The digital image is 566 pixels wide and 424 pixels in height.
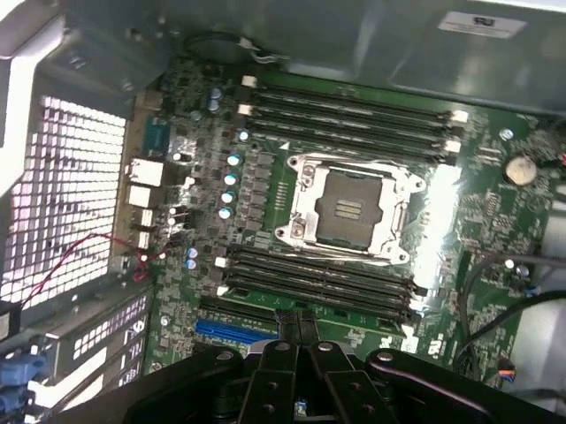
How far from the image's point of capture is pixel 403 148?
25.6 cm

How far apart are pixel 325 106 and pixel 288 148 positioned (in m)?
0.042

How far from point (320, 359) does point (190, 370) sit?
3.7cm

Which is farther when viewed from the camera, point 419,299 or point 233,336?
point 233,336

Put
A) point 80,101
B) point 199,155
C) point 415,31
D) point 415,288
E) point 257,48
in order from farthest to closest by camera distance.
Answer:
1. point 199,155
2. point 415,288
3. point 257,48
4. point 80,101
5. point 415,31

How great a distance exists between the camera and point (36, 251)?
182 mm

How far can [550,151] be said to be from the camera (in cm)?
24.7

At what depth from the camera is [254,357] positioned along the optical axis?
0.363ft

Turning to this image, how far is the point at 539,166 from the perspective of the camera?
0.248 metres

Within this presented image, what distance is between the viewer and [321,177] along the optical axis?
0.849ft

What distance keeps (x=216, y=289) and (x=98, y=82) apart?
170 mm

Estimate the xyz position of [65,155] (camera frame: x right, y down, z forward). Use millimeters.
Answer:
(-119, -34, 190)

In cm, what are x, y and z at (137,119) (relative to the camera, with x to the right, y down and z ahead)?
(-10.5, -7.0, 25.1)

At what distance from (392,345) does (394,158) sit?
0.479ft

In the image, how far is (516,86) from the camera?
0.667ft

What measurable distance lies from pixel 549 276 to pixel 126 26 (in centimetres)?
31.8

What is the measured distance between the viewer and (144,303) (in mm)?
279

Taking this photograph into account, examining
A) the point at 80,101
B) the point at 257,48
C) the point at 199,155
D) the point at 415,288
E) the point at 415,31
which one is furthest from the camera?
the point at 199,155

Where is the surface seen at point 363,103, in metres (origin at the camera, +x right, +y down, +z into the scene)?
(0.059, -0.082, 0.255)

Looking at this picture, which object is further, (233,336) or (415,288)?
(233,336)

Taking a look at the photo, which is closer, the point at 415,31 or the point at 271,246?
the point at 415,31

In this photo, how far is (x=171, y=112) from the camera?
27.0 cm

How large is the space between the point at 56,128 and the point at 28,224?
5.1cm
